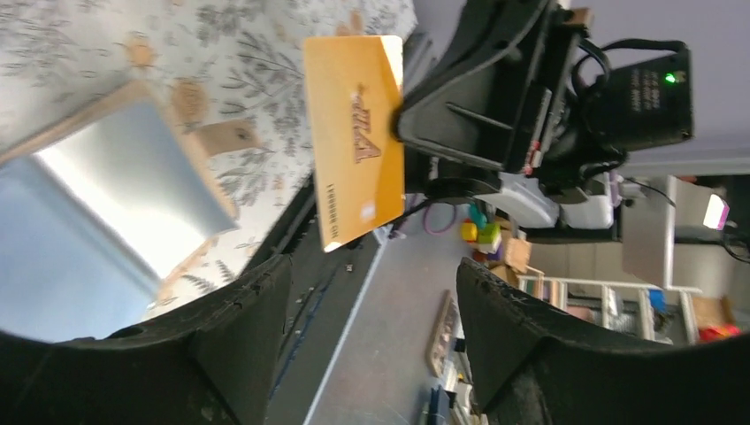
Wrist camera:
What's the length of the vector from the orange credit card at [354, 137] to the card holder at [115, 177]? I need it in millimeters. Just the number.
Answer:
139
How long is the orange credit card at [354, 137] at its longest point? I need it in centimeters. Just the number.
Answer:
8.3
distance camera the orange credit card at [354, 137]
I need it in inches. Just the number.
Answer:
6.2
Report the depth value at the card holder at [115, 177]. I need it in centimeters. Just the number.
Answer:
20.2
